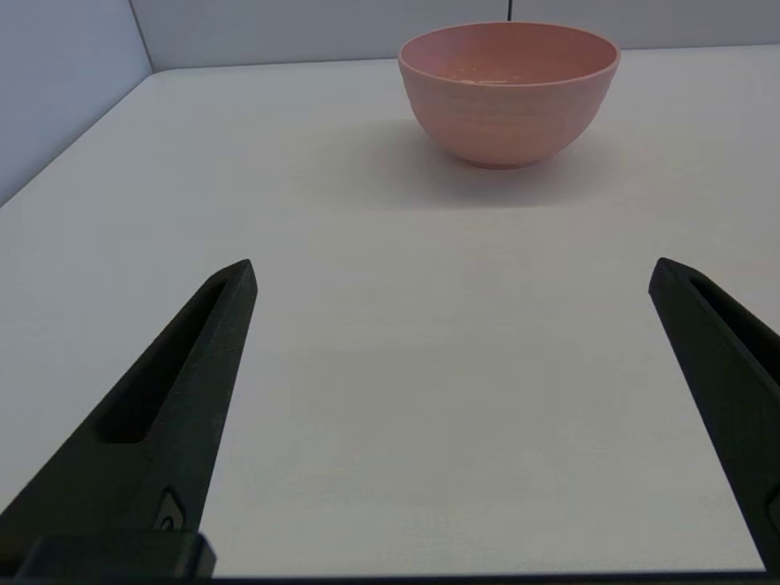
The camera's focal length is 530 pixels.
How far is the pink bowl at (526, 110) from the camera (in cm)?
34.2
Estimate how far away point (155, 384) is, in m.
0.085
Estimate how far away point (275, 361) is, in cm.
24.7
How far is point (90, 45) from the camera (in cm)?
46.5
